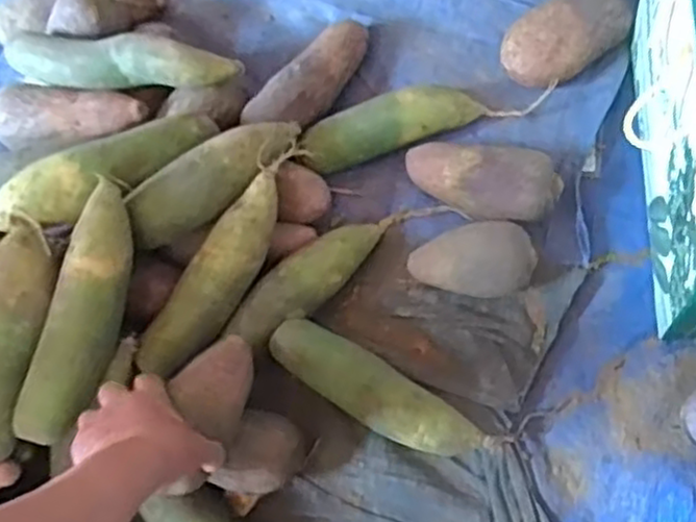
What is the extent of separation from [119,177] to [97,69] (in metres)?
0.132

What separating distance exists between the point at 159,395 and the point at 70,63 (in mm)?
368

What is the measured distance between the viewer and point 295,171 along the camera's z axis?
0.772 metres

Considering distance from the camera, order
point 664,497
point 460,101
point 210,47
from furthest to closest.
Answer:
point 210,47 → point 460,101 → point 664,497

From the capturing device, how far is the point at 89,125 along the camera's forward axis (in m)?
0.797

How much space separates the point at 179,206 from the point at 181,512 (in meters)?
0.270

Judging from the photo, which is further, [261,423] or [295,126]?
[295,126]

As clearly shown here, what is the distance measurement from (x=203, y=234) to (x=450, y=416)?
286 millimetres

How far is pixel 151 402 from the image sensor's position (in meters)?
0.607

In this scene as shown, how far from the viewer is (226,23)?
0.895 m

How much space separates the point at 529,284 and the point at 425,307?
0.354ft

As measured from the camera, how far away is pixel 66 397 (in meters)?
0.680

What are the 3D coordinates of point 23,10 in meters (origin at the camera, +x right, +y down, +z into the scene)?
(-0.328, -0.262, 0.883)

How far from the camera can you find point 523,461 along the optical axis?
684mm

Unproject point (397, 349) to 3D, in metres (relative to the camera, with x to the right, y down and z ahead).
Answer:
(0.053, 0.088, 0.747)

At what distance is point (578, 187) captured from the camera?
0.746 meters

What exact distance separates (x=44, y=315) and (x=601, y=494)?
1.682 ft

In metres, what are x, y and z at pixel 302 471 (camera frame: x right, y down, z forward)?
(-0.037, 0.199, 0.730)

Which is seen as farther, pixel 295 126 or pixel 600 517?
pixel 295 126

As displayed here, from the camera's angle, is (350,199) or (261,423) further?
(350,199)

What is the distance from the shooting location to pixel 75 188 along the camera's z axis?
0.735 metres

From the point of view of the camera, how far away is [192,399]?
25.49 inches

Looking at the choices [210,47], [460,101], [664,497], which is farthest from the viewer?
[210,47]
